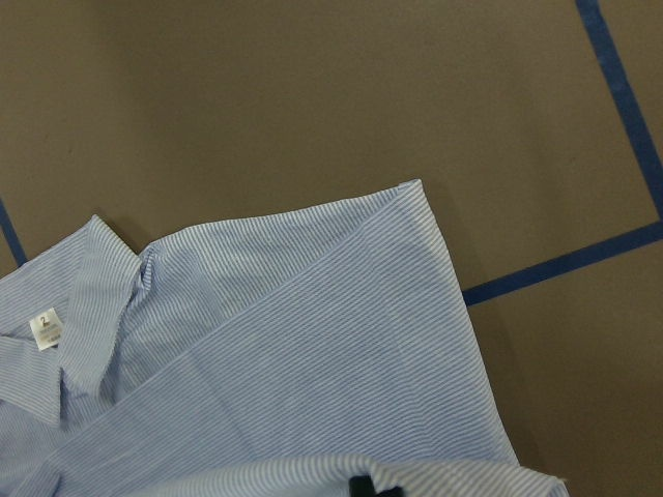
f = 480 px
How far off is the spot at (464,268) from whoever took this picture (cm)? About 27.8 centimetres from the camera.
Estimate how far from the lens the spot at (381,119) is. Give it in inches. About 11.0 inches from the camera.
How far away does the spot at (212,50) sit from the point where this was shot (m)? About 0.297 metres from the camera.
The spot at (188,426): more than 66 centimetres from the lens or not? No
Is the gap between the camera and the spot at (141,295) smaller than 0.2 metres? No
